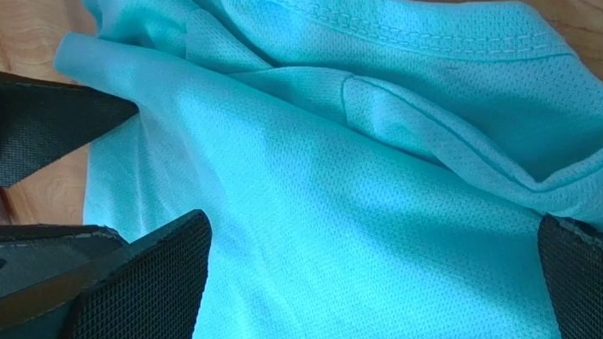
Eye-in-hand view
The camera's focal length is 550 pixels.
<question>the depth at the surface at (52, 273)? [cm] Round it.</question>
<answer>It's about 20 cm away.</answer>
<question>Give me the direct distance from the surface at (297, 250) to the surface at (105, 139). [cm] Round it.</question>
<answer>Roughly 14 cm in a straight line.</answer>
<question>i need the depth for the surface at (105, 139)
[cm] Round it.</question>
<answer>I'd estimate 28 cm.</answer>
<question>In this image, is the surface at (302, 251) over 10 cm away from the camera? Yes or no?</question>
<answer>Yes.</answer>
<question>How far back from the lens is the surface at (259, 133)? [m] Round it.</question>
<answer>About 0.18 m.</answer>
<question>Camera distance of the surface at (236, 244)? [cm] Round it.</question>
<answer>Somewhere near 22 cm.</answer>
